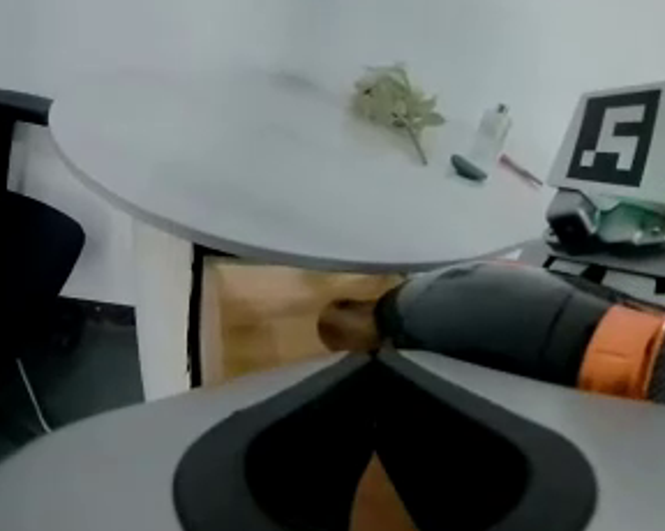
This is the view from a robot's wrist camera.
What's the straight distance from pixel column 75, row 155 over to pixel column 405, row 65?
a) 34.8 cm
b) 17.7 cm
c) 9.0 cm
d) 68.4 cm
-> d)
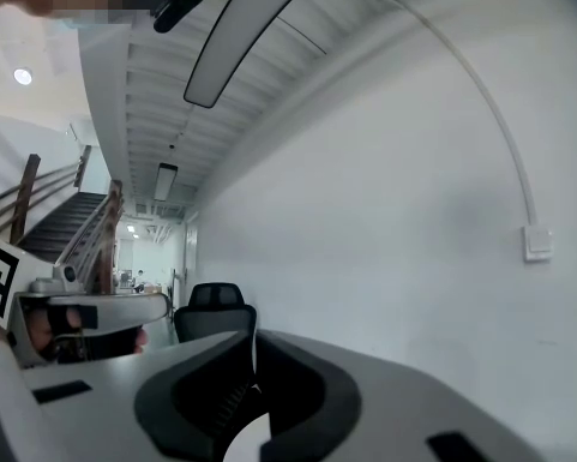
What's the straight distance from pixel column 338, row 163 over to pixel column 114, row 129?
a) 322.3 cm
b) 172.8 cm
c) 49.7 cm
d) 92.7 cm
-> b)
